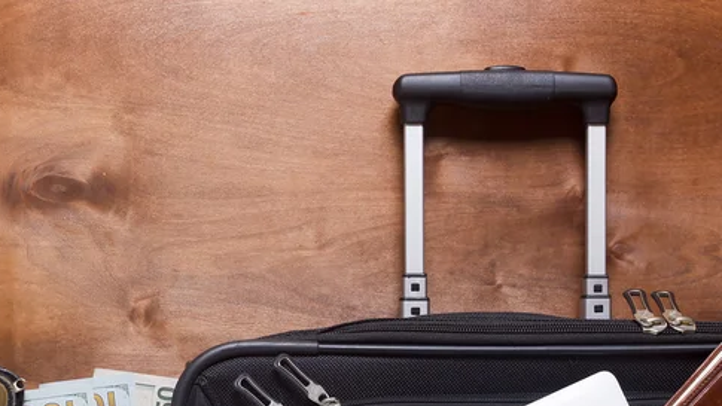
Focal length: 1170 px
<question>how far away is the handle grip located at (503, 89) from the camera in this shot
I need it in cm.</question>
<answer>~75 centimeters</answer>
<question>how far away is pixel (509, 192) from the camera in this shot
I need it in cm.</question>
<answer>~79 centimeters</answer>
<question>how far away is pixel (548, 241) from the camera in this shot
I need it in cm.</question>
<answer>~79 centimeters</answer>
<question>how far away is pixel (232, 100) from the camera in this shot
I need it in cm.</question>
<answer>~79 centimeters</answer>
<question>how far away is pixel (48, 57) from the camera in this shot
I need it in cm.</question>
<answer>~79 centimeters</answer>
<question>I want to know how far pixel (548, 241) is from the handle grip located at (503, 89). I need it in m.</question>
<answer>~0.11 meters</answer>
